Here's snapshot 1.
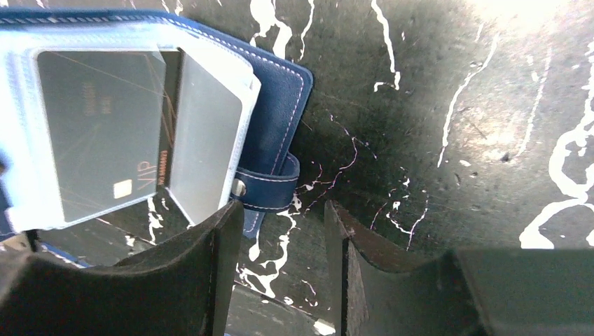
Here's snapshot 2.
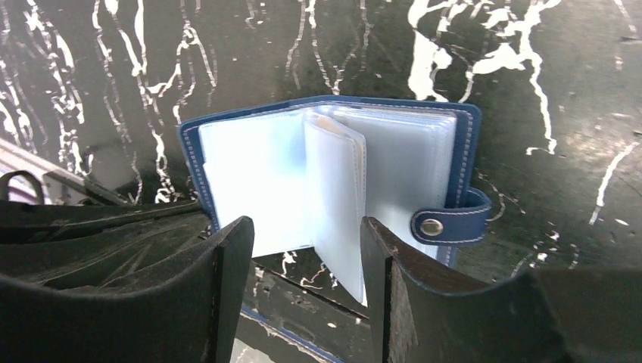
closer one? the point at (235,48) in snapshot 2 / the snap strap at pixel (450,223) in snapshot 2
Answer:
the snap strap at pixel (450,223) in snapshot 2
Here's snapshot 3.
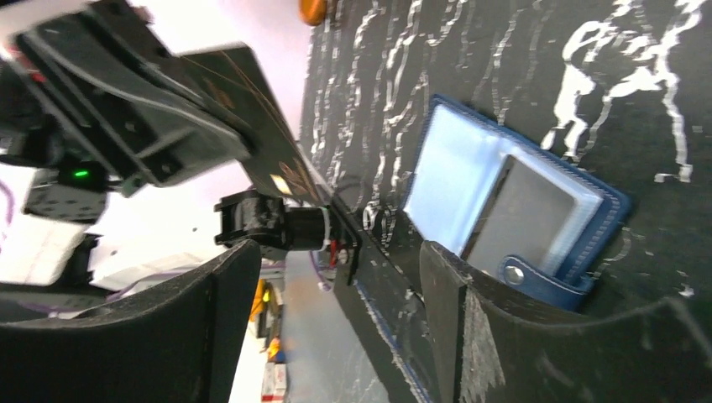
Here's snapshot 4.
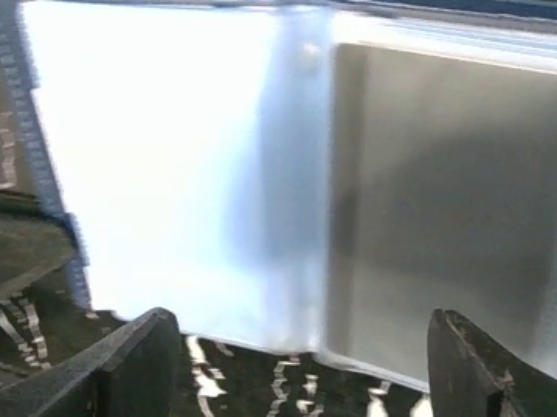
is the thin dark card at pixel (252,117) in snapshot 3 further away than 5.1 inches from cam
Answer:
yes
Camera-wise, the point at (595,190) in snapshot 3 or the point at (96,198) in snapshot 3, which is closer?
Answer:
the point at (595,190) in snapshot 3
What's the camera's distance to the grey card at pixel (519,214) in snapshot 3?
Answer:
around 8.0 inches
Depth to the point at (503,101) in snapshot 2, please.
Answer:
around 5.7 inches
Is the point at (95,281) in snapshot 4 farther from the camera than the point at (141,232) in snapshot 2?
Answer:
yes
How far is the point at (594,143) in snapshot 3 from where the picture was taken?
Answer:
around 6.9 inches
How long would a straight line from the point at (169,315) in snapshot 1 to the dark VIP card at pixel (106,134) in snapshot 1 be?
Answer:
around 3.8 inches
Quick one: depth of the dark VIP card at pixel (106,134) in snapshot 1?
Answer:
around 5.1 inches
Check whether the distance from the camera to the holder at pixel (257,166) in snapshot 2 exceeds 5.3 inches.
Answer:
yes
